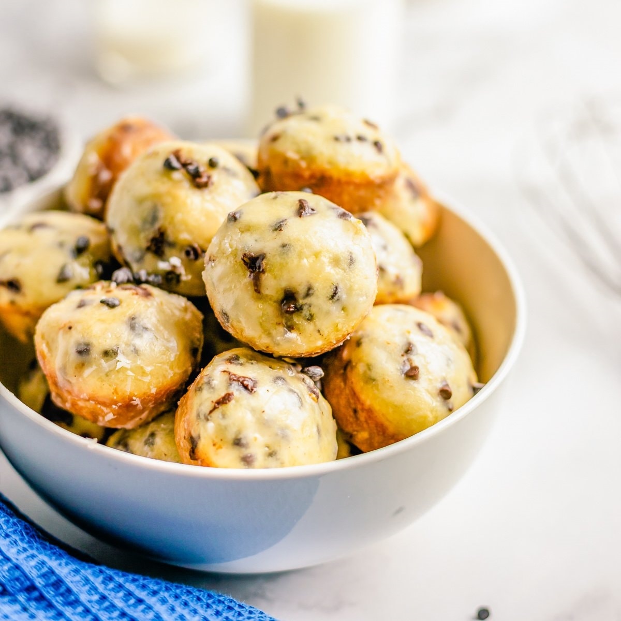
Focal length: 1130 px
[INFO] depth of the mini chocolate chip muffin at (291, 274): 29.1 cm
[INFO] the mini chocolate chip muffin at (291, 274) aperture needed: 4.4 cm
